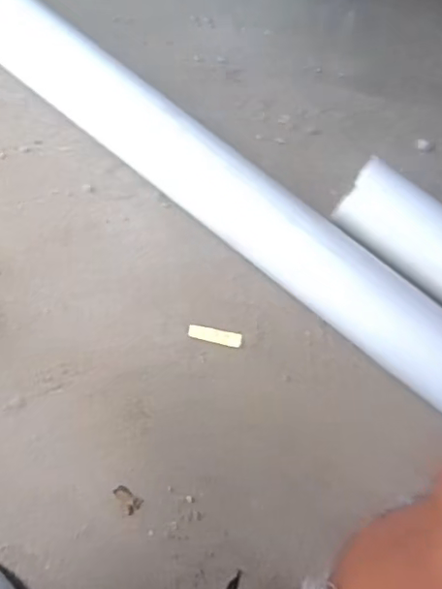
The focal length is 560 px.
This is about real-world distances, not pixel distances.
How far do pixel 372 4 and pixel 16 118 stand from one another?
49.8 centimetres

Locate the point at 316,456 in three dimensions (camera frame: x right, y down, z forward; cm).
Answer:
(10.9, 18.3, 66.8)

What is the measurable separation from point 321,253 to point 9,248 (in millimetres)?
378

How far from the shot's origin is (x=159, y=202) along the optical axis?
689mm

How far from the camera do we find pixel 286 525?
664mm

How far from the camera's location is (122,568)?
654 mm

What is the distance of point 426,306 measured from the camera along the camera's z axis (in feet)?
1.92

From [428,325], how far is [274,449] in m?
0.23

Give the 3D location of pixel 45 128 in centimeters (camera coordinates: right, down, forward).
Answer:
(-22.8, -21.6, 70.0)

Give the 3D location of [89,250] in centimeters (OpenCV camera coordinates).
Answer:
(-16.3, -5.6, 68.6)

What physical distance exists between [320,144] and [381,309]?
228mm

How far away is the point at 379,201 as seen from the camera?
0.61m

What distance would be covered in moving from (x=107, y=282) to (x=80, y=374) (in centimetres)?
11.4

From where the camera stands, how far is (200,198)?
0.61m

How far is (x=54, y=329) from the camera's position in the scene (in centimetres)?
68.0

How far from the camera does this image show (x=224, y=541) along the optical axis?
2.167 ft

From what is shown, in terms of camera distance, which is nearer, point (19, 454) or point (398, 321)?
point (398, 321)

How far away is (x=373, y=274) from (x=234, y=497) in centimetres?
29.9

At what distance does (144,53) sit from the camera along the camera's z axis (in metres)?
0.70

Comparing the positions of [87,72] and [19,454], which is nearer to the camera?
[87,72]
